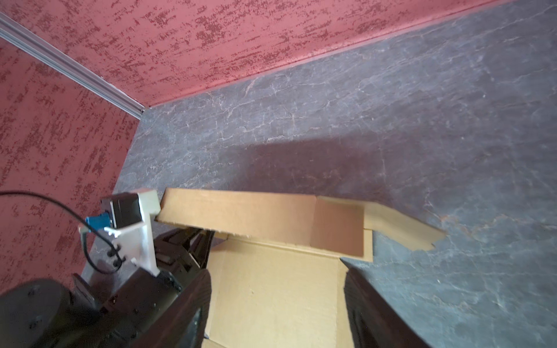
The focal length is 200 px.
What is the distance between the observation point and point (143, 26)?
1.360 feet

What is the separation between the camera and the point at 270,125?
1.305 feet

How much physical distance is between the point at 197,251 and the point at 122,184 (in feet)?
1.390

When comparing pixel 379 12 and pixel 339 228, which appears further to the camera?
pixel 379 12

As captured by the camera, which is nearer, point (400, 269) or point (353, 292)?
point (353, 292)

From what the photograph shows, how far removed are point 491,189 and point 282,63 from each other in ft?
1.327

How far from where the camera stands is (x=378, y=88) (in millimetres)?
324

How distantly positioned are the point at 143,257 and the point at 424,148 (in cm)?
37.5

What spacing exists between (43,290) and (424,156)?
410mm

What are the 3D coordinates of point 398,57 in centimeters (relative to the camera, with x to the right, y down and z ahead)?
(20.7, -17.4, 32.7)

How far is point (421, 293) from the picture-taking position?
0.719ft

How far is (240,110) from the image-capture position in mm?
452

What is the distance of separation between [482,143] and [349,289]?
11.06 inches

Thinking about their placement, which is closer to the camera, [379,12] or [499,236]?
[499,236]

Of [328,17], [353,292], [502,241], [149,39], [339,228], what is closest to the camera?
[353,292]

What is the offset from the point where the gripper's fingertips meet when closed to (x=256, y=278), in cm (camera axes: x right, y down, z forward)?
(-2.8, 10.7, 20.6)

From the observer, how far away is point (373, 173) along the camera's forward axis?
28.3 cm

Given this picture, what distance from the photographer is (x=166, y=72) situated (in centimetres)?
53.2

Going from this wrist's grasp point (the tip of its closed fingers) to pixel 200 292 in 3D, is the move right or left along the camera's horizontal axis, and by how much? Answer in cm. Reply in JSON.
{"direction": "left", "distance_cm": 3.0}

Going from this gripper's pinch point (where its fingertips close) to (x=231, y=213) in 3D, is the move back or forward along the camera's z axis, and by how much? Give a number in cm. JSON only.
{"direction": "forward", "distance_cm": 9.1}

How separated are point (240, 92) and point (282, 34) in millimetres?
150

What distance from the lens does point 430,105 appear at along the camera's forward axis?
0.920 feet

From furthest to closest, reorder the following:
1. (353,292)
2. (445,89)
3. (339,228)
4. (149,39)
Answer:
(149,39) > (445,89) > (339,228) > (353,292)

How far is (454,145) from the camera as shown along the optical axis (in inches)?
9.94

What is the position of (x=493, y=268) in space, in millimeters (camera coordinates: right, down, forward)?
(226, 96, 202)

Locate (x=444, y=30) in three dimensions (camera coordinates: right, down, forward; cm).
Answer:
(26.9, -20.5, 30.9)

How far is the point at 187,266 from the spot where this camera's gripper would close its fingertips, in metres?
0.184
